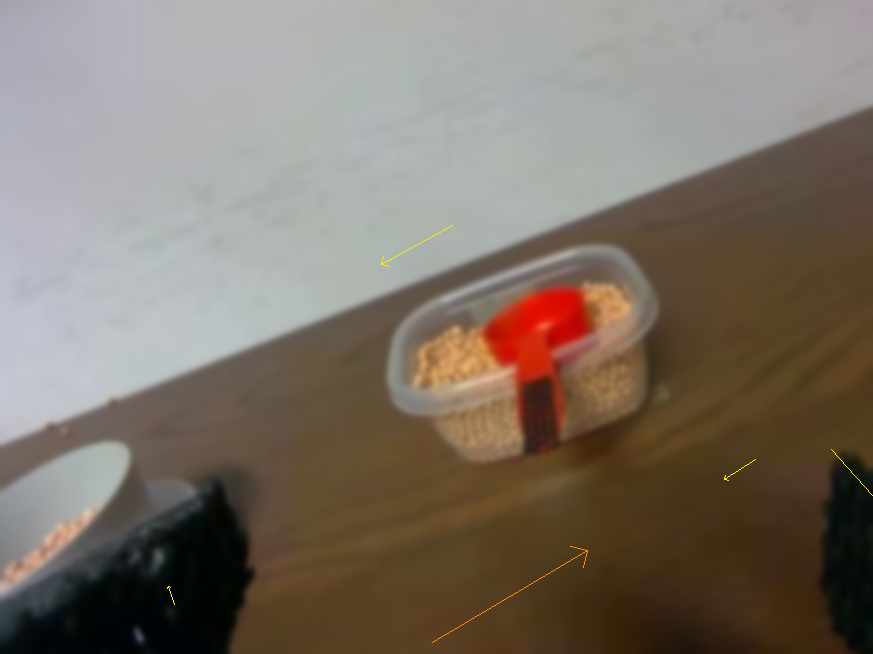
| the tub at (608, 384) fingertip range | 23.8 centimetres |
